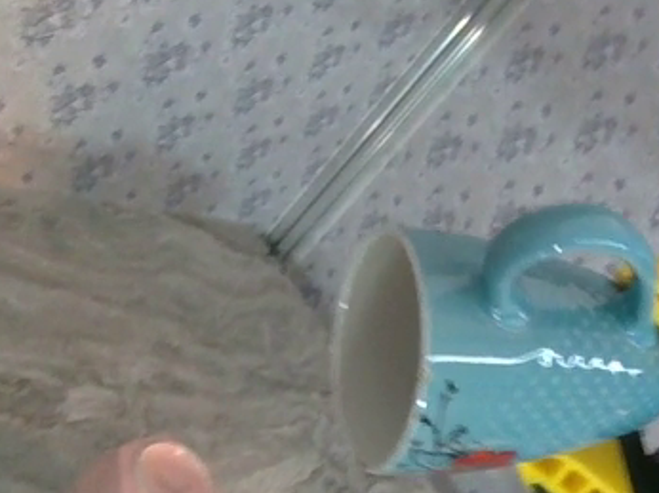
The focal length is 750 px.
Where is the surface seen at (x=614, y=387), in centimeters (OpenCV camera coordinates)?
(9.2, 4.6, 23.6)

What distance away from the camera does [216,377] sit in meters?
0.66

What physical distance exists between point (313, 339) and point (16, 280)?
0.34m

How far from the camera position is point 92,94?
25.63 inches

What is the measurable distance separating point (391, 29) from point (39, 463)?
1.832 ft

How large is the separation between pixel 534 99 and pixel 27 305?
555 mm

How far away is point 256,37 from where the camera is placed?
70.8 cm

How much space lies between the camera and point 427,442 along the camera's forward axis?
22.0cm

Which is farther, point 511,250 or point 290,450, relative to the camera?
point 290,450

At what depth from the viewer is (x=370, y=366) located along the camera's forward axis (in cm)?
27.0

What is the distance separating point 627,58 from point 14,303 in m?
0.62

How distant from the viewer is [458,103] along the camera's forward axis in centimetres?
87.4

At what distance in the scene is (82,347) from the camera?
58.3 cm

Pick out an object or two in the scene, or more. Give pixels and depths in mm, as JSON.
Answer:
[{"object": "blue mug", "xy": [501, 364], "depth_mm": 216}]

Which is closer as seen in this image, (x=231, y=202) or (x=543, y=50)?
(x=543, y=50)

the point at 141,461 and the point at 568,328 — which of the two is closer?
the point at 568,328

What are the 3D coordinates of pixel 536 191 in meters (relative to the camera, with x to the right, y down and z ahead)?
(0.225, -0.060, 0.812)

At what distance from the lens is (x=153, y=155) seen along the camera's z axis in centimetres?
74.7
